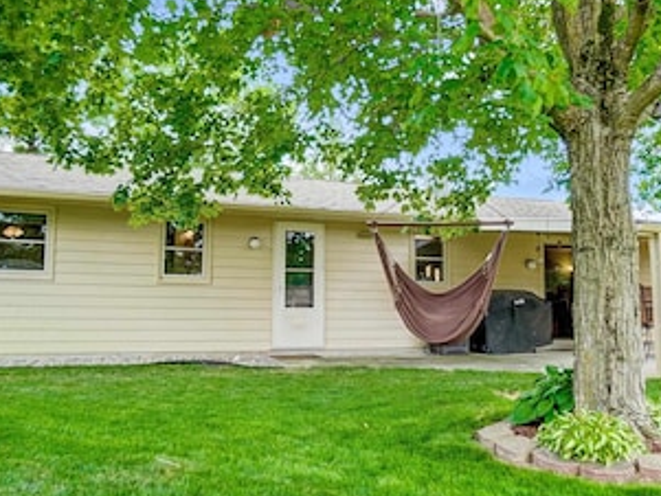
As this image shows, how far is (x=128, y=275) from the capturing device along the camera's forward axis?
8344mm

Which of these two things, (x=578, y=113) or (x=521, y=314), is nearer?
(x=578, y=113)

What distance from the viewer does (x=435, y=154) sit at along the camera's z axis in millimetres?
5868

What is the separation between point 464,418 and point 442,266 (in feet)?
18.2

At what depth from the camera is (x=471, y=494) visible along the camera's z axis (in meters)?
2.73

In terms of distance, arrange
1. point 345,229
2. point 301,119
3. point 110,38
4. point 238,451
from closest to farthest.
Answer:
point 238,451, point 110,38, point 301,119, point 345,229

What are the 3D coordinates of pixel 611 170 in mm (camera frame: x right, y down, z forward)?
(1710, -470, 3471)

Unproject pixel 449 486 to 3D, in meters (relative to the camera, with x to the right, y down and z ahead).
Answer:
(0.60, 1.18, 2.86)

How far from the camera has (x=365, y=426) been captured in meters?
4.12

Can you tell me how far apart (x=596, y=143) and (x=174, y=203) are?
12.9ft

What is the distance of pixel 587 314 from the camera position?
11.3 ft

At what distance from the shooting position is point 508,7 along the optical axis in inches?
88.7

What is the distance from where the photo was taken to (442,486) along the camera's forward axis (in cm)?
286

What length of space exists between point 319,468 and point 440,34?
283 centimetres

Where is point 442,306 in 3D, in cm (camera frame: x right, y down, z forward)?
(124, 64, 631)

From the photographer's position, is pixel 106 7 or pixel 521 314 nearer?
pixel 106 7

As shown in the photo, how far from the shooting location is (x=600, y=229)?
11.3 ft

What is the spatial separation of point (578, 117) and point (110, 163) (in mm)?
4229

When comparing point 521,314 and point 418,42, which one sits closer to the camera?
point 418,42

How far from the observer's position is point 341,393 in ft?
17.8

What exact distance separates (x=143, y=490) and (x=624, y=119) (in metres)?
3.37

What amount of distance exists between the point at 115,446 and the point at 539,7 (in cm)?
481

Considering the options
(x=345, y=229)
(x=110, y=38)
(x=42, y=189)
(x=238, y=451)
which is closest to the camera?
(x=238, y=451)
